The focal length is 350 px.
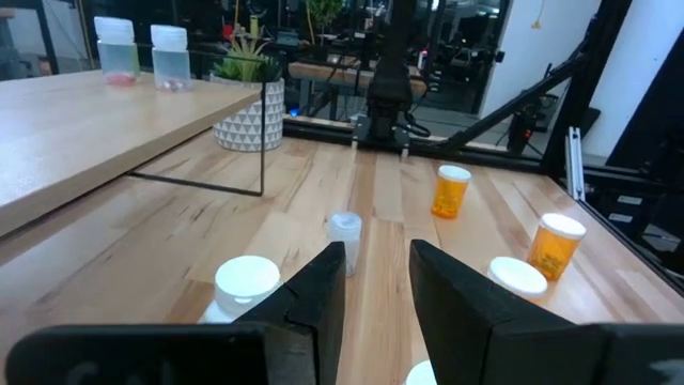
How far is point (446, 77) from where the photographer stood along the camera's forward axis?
2174 mm

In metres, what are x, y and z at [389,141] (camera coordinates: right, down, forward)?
(0.092, -0.114, 0.722)

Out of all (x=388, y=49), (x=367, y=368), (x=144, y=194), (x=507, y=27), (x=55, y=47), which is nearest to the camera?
(x=367, y=368)

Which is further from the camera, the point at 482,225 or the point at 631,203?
the point at 631,203

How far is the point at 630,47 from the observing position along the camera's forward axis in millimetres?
3006

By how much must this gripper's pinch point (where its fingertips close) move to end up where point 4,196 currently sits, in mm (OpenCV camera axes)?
(-157, -19, 38)

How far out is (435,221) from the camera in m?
0.486

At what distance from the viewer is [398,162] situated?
684 millimetres

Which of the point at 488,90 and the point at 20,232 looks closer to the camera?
the point at 20,232

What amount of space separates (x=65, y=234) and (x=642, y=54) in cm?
392.4

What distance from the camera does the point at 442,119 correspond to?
3332mm

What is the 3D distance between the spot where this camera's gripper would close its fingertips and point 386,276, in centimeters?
26.7

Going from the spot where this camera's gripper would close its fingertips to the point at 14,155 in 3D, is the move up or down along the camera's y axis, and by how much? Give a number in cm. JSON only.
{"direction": "up", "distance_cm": 4.1}

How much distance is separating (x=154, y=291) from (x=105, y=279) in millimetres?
49

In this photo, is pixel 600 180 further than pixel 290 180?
Yes

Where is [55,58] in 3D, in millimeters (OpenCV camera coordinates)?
(-2498, -1190, 2946)

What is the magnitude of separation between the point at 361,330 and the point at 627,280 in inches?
13.66

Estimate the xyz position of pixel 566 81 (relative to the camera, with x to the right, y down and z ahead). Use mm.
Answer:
(455, -235, 703)

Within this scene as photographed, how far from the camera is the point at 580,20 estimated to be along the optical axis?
11.210ft

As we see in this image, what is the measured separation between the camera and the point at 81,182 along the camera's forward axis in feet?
0.583

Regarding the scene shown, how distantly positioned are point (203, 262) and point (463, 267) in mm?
322

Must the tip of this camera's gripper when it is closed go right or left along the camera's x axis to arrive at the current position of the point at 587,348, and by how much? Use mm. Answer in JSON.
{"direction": "right", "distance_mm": 16}

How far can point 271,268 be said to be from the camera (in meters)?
0.224

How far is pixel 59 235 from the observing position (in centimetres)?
36.1

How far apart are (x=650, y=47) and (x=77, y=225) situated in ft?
12.720

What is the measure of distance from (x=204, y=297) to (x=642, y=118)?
2687 millimetres

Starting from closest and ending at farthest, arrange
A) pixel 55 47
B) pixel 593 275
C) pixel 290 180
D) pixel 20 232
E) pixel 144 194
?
pixel 20 232 → pixel 593 275 → pixel 144 194 → pixel 290 180 → pixel 55 47
